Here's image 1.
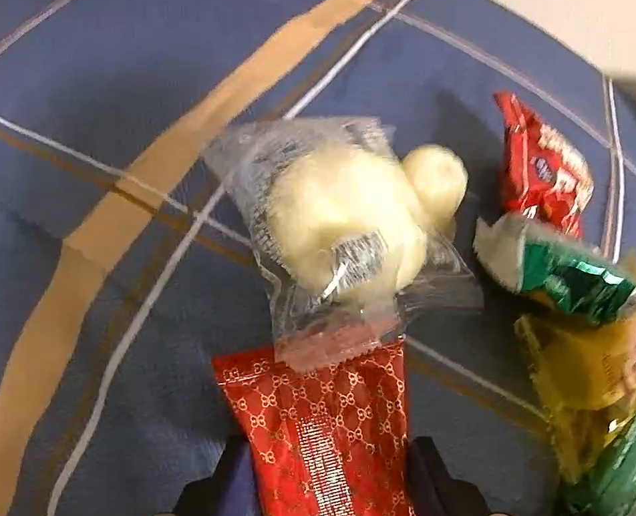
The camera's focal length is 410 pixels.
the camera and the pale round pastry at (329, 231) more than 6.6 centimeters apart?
Yes.
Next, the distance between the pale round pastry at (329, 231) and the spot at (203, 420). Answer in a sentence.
The vector from the pale round pastry at (329, 231) to the spot at (203, 420) has a length of 8.6 centimeters.
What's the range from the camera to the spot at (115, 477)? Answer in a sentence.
The camera sees the spot at (115, 477) at a depth of 12.8 centimeters.
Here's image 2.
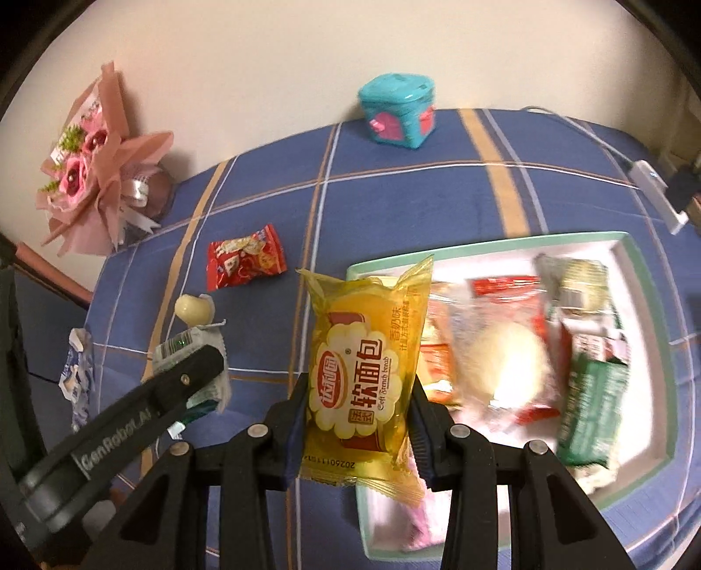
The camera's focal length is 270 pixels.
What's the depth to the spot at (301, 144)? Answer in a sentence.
The distance from the camera to the spot at (301, 144) is 35.5 centimeters.
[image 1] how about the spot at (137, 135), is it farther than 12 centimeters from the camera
Yes.
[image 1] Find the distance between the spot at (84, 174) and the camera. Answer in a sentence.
The spot at (84, 174) is at a depth of 17.8 centimeters.
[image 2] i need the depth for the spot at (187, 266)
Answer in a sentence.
Along the camera's viewing axis, the spot at (187, 266) is 32.0 centimeters out.
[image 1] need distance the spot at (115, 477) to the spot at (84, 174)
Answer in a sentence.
The actual distance between the spot at (115, 477) and the spot at (84, 174) is close to 14.1 centimeters.
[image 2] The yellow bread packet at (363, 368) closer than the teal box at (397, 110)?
Yes.
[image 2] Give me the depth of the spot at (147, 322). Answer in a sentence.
The spot at (147, 322) appears at a camera distance of 30.9 centimeters.
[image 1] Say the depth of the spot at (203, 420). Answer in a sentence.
The distance between the lens and the spot at (203, 420) is 14.5 centimeters.
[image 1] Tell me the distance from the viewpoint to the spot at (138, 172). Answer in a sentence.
Along the camera's viewing axis, the spot at (138, 172) is 18.3 centimeters out.
